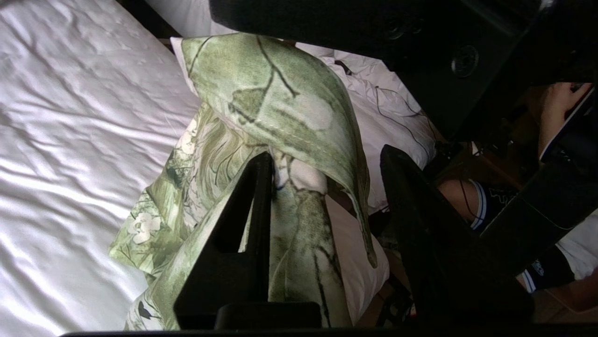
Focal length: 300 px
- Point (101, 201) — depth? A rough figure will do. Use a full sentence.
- The camera depth at point (101, 201) is 0.5 m.
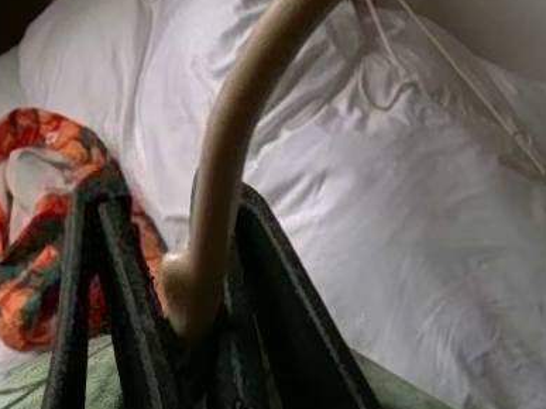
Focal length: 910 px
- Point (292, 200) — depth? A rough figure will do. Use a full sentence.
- The camera depth at point (292, 200) is 1.1 m.
